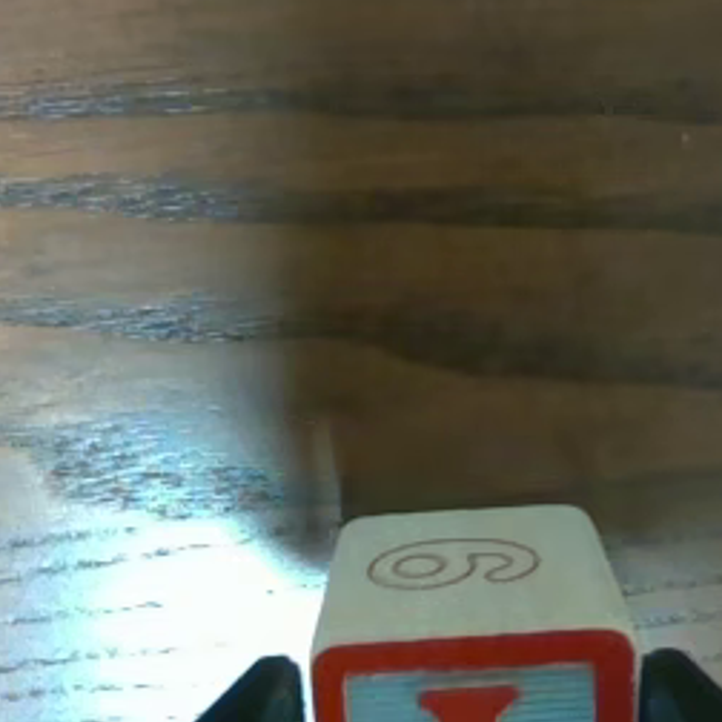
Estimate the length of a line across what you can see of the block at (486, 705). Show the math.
Real size ≈ 2.9 cm
Edge pixels: (316, 708), (634, 703)
Apparent size = √((634 - 316)² + (708 - 703)²) = 318 px
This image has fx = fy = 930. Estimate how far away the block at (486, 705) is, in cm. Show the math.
Depth = focal length × real size / apparent size = 930 × 2.9 / 318 = 8.5 cm
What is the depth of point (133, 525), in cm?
11.2
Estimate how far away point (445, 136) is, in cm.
10.2
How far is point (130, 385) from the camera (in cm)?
10.8
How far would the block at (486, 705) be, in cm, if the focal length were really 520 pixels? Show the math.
Depth = focal length × real size / apparent size = 520 × 2.9 / 318 = 4.7 cm
